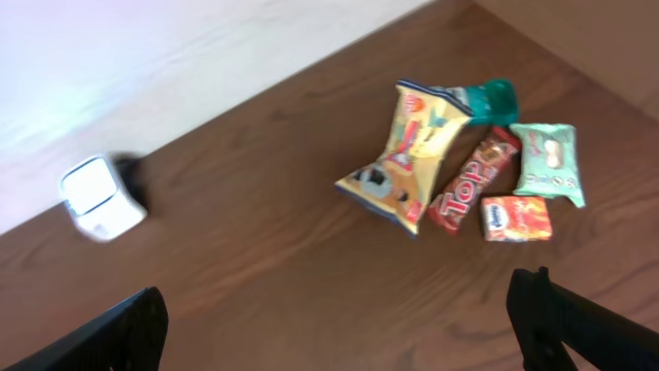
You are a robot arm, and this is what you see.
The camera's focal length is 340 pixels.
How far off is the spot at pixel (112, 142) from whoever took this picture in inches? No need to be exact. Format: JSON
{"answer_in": 24}
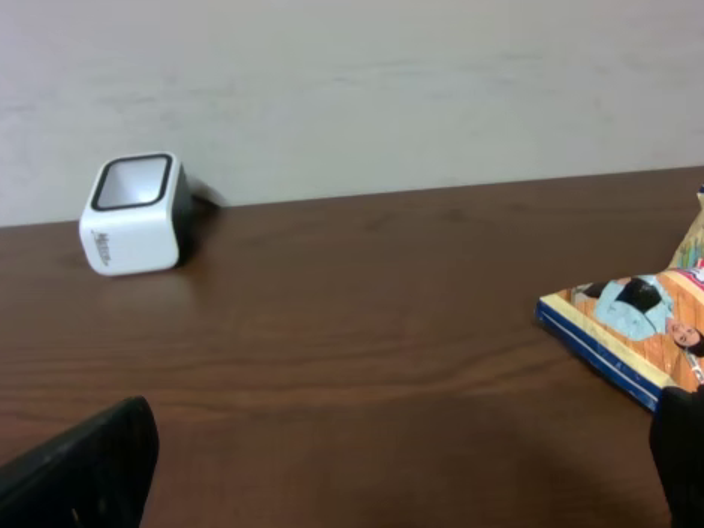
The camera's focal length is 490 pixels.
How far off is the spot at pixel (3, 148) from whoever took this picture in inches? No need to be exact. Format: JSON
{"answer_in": 23}
